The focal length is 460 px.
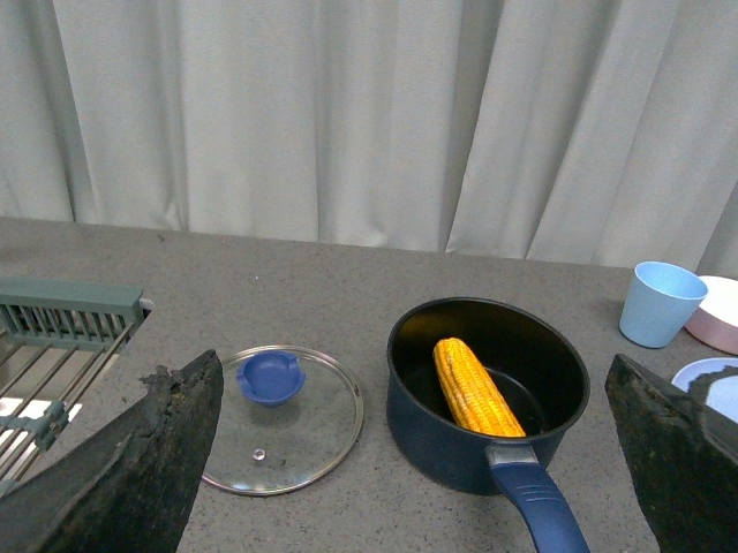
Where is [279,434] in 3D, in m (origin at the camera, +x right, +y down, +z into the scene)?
(-0.080, 0.136, 0.414)

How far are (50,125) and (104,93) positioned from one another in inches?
4.91

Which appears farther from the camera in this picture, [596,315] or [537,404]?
[596,315]

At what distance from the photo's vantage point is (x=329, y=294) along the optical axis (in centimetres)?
60.7

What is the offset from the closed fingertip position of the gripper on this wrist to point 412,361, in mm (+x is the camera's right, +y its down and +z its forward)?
(34, 61, 372)

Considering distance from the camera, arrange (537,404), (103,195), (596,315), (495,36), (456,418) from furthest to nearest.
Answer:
(103,195) → (596,315) → (495,36) → (537,404) → (456,418)

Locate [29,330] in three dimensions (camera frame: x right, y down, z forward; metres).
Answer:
(-0.457, 0.062, 0.614)

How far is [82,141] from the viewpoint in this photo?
67.2 cm

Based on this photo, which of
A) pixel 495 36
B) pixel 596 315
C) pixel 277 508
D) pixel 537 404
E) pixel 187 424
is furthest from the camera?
pixel 596 315

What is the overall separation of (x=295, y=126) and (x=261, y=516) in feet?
1.550

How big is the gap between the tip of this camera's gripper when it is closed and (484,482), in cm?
30.3

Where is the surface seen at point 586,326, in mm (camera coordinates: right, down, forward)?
(278, 55, 586)

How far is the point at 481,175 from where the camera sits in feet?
2.066

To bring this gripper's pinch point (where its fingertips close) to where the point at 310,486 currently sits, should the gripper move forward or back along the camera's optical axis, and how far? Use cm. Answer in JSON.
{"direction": "forward", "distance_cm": 27.4}

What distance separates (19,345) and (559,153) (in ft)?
2.515

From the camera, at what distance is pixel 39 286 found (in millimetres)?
588

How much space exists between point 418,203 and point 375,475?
1.308 feet

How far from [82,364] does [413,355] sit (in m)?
0.426

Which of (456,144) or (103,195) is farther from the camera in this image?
(103,195)

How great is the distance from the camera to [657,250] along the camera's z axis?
27.19 inches

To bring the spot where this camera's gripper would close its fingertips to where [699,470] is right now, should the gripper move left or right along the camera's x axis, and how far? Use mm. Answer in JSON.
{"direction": "right", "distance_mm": 43}

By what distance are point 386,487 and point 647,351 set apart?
377 mm

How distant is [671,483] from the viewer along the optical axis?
7.9 centimetres

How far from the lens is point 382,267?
26.36 inches

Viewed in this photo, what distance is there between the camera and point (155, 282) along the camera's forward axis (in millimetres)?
609

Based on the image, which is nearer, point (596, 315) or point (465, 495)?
point (465, 495)

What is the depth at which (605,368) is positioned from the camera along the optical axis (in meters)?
0.526
